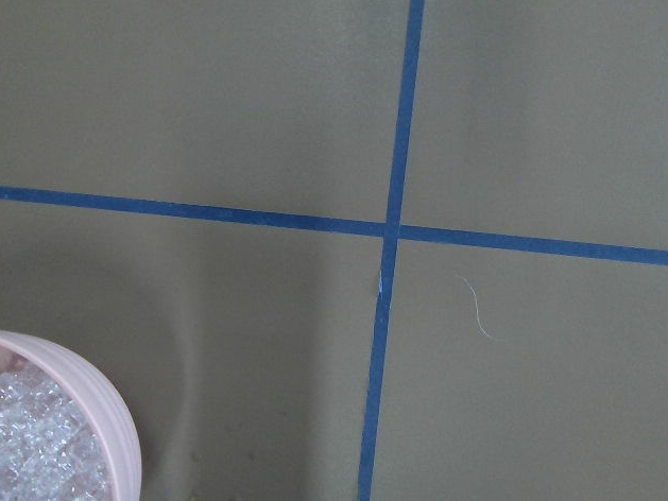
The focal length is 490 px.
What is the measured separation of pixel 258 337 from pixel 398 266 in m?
0.113

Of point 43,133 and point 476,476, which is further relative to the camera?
point 43,133

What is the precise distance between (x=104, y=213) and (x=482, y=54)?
0.297 meters

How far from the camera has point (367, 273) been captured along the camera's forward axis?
1.148ft

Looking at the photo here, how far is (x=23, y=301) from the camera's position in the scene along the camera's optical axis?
1.209 feet

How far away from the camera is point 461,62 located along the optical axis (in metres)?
0.346

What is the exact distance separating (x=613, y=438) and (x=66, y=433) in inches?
14.43

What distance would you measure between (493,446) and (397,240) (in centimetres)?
15.9

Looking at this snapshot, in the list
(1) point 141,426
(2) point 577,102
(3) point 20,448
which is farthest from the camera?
(1) point 141,426

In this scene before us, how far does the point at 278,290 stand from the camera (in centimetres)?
35.5

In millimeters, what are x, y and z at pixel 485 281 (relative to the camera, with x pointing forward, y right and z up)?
(344, 106, -22)

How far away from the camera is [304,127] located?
1.160ft

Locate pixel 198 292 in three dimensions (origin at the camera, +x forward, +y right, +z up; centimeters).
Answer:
(35.9, -9.9, -3.1)

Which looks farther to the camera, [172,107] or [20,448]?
[172,107]

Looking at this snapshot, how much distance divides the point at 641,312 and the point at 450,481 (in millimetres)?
177

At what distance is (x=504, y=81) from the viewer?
1.127 ft

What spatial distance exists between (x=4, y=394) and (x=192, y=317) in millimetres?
129

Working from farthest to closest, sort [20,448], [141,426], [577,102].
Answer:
[141,426] → [577,102] → [20,448]

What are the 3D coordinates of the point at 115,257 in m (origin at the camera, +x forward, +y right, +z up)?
(0.364, -0.162, -0.005)

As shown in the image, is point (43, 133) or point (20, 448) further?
point (43, 133)

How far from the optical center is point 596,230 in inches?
13.35

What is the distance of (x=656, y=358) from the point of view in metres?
0.335

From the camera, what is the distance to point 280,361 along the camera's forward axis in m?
0.354
